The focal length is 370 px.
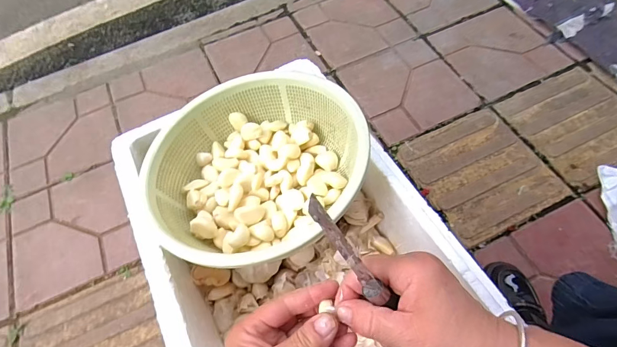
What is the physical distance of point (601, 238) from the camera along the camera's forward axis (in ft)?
2.54

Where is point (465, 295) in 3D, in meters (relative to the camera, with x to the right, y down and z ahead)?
(0.102, 0.080, 0.238)

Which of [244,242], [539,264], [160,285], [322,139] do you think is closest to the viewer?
[160,285]

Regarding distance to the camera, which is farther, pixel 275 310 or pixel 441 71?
pixel 441 71

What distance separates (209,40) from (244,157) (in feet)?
2.70

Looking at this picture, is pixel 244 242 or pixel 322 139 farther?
pixel 322 139

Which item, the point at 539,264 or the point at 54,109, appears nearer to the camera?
the point at 539,264

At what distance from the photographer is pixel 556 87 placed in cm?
98.5

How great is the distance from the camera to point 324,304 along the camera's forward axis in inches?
10.85

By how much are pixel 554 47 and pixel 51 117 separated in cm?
146.3

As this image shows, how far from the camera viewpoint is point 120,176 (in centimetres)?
43.9

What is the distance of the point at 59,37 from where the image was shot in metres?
1.29

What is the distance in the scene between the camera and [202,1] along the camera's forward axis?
1.36 m

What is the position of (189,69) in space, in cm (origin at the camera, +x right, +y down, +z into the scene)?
(-35.9, -31.4, 110.4)

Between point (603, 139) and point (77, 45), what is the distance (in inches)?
63.57

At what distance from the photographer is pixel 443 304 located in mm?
230

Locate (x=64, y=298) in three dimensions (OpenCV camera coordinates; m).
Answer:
(-0.527, 0.270, 0.791)

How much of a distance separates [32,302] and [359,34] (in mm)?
1089

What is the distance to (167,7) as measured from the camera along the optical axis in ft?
4.44

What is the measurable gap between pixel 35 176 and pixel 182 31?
2.039 ft

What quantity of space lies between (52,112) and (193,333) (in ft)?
3.31

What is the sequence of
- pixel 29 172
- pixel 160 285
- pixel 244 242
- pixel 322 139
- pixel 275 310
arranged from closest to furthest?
pixel 275 310, pixel 160 285, pixel 244 242, pixel 322 139, pixel 29 172

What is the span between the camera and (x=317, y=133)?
0.49 m
